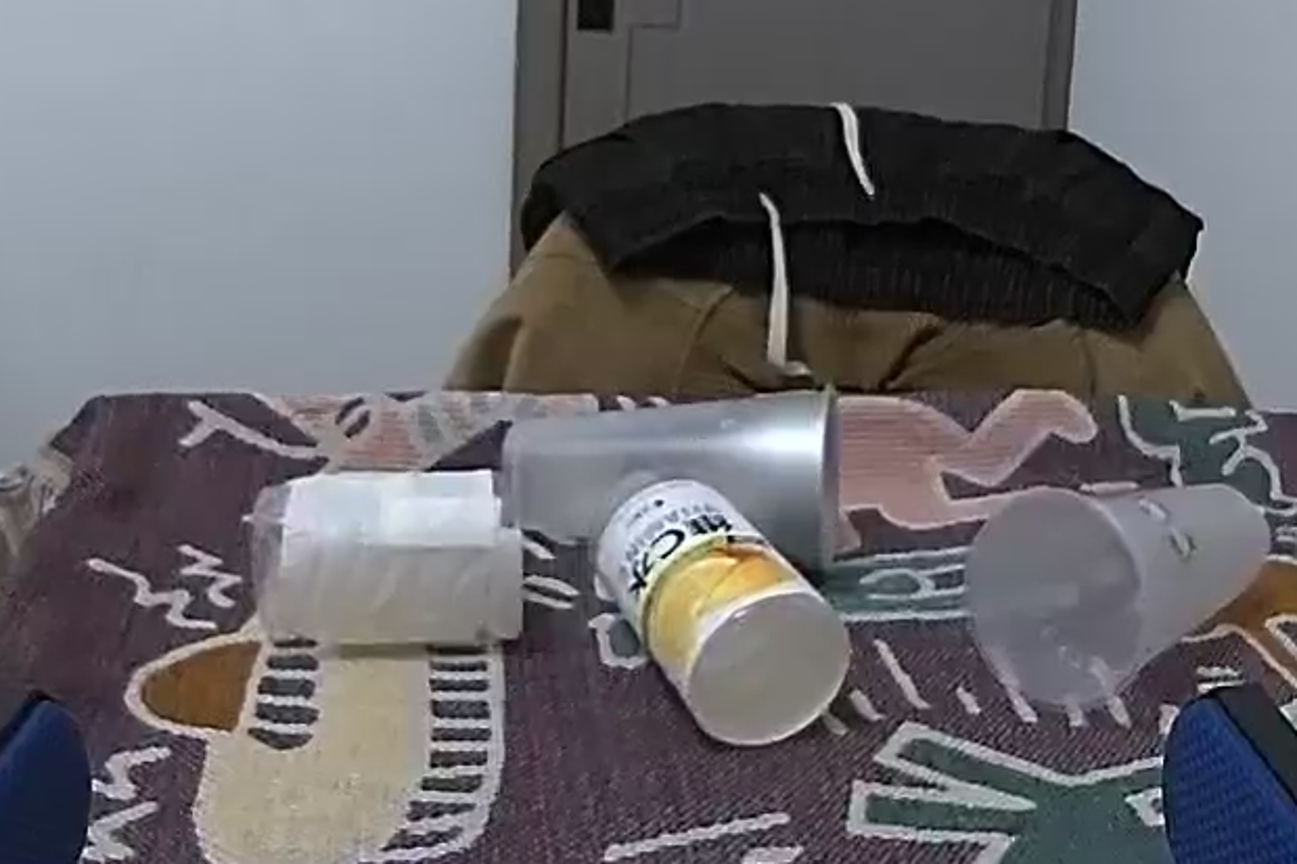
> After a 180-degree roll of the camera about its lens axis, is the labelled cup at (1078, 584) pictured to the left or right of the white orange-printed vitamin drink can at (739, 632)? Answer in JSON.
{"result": "left"}
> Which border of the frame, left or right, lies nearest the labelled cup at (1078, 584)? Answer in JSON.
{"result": "right"}
